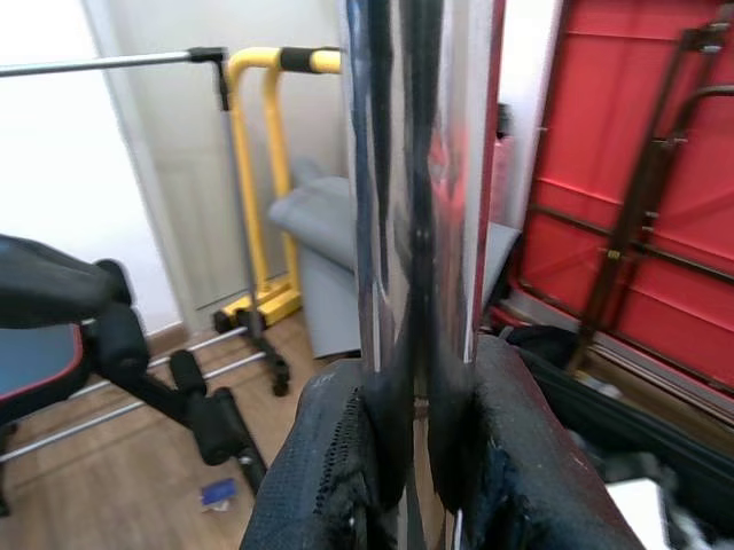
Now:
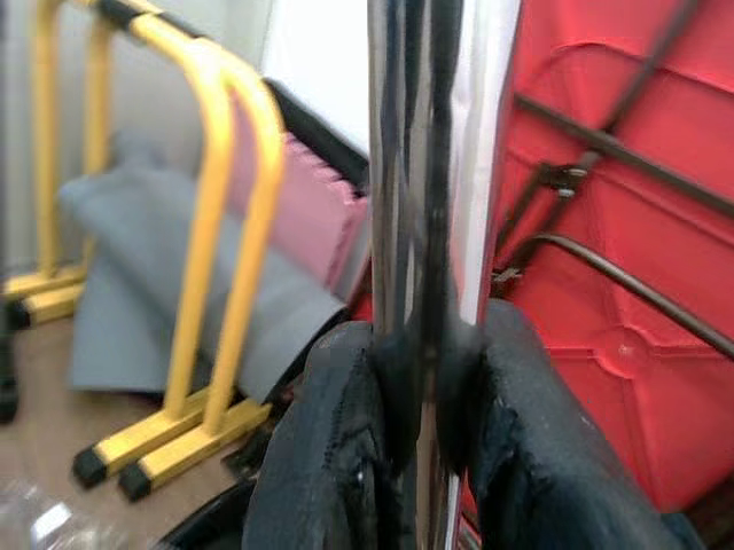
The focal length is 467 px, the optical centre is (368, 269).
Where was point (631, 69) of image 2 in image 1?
out of view
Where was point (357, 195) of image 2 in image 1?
[500, 135]
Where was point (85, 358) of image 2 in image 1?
[328, 330]
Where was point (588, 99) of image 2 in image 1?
out of view
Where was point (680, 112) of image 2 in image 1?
out of view
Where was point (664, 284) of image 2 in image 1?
out of view
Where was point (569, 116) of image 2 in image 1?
out of view
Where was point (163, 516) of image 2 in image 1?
hidden
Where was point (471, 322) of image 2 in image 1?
on the gripper
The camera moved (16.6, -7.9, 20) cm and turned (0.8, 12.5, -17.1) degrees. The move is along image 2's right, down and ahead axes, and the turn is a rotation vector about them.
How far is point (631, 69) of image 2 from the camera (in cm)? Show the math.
In image 1: out of view, so can't triangulate
Depth by eye: about 55.6 cm
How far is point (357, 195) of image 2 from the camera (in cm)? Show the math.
In image 1: (500, 135)
Lens distortion: small
Corrected for the turn = (500, 135) rotated by (-0.8, -12.5, 17.1) degrees = (427, 176)
Shift in x = 427 - 357 = 70 px
Pixels from centre = 427 - 368 = 59 px
Depth = (focal length * move right - pixels from centre * move ahead) / shift = (467 * 16.6 - 59 * 20) / 70 = (7752.2 - 1180) / 70 = 6572.2 / 70 = 93.9 cm
